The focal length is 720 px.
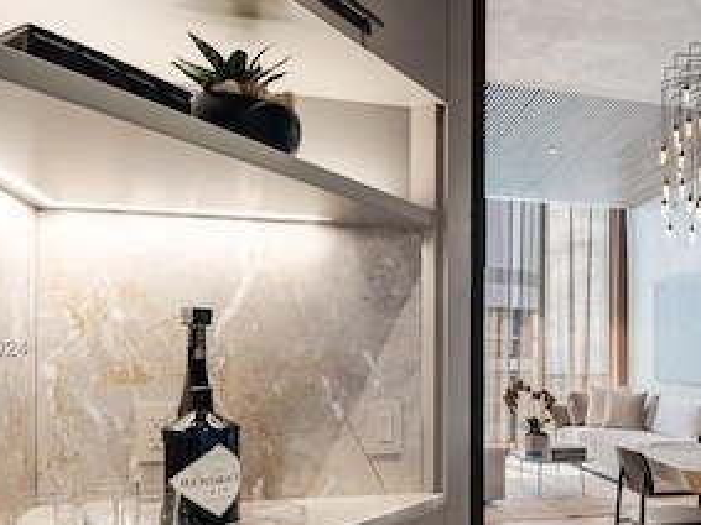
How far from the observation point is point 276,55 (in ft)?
5.18

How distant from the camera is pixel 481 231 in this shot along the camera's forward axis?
197 cm

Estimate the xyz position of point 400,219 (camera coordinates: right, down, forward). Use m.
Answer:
(0.11, -0.09, 1.54)

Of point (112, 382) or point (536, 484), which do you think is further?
point (536, 484)

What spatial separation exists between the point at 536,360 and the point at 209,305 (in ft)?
24.5

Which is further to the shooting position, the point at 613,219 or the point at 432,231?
the point at 613,219

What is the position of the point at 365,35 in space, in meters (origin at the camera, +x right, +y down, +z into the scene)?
(0.04, -0.42, 1.45)

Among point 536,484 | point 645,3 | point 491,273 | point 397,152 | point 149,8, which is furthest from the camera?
point 491,273

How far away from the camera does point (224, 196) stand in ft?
4.72

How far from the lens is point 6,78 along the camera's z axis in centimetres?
93

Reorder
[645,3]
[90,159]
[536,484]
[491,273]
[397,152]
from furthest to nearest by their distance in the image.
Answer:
[491,273] > [536,484] > [645,3] > [397,152] > [90,159]

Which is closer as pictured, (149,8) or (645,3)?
(149,8)

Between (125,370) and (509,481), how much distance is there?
235 inches

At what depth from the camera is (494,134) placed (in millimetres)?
5812

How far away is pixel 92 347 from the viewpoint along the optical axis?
4.86ft

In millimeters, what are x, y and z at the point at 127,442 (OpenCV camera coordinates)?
(-416, 356, 1478)

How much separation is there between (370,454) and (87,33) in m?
1.02

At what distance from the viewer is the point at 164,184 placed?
1.36 meters

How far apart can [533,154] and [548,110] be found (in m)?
1.15

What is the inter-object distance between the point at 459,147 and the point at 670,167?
207 inches

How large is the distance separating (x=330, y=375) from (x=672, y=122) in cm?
439

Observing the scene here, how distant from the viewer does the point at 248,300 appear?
1.57 meters

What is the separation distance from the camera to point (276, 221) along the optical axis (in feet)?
5.28
